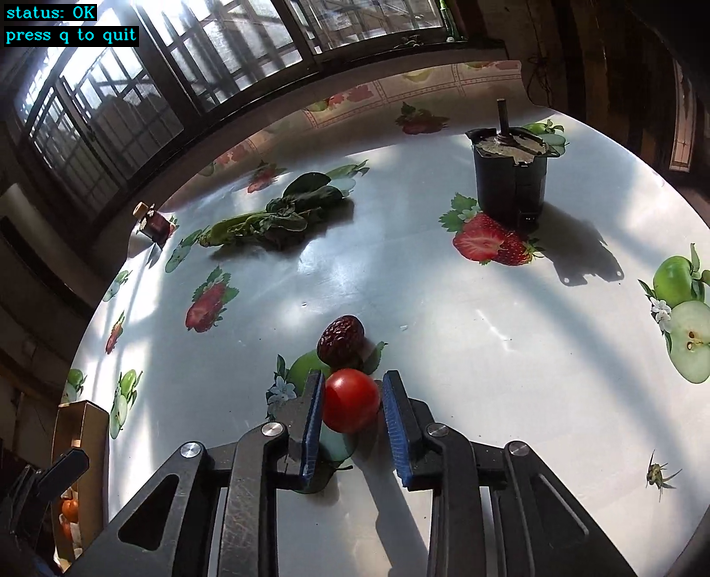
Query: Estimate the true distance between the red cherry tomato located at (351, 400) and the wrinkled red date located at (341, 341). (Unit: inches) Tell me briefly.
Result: Best guess: 1.5 inches.
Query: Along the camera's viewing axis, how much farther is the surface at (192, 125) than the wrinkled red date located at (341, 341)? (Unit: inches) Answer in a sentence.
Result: My estimate is 30.2 inches.
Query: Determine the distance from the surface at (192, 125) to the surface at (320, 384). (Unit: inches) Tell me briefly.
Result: Close to 55.5 inches.
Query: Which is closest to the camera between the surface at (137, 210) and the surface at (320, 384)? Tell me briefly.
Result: The surface at (320, 384), by the look of it.
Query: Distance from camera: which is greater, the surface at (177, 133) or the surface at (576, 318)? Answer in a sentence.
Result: The surface at (177, 133) is the farther one.
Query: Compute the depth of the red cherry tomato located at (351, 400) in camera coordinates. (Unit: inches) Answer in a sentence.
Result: The camera is 4.8 inches from the red cherry tomato located at (351, 400).
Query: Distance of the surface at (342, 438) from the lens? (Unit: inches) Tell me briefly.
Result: 5.2 inches.
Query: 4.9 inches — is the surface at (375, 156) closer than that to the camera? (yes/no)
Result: no
